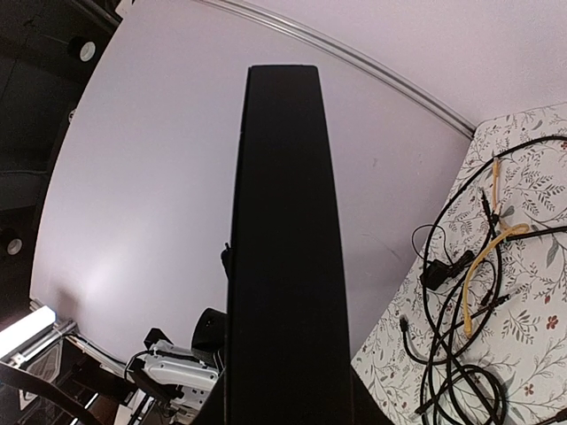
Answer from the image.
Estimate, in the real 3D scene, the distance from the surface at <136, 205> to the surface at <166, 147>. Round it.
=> Roughly 16 centimeters
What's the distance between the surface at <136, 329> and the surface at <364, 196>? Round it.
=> Roughly 69 centimeters
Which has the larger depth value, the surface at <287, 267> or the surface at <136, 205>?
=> The surface at <136, 205>
